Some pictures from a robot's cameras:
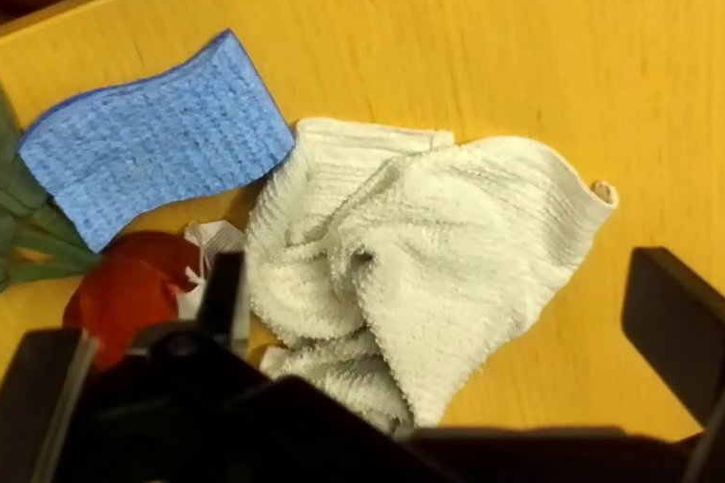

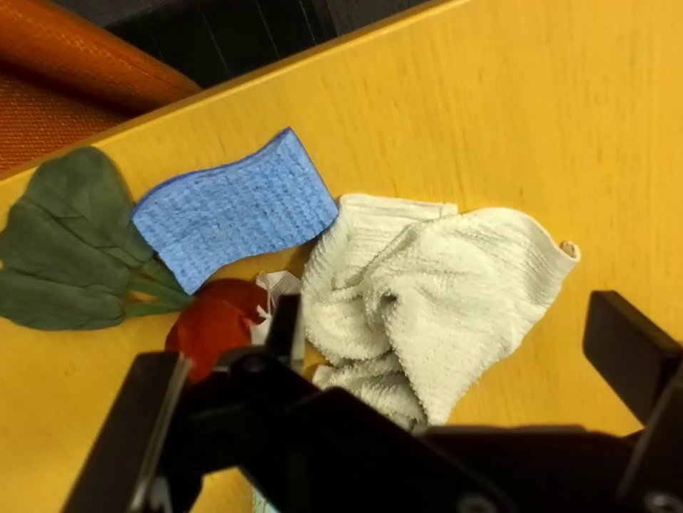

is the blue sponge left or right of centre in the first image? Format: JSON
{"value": "left"}
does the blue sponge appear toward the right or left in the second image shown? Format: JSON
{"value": "left"}
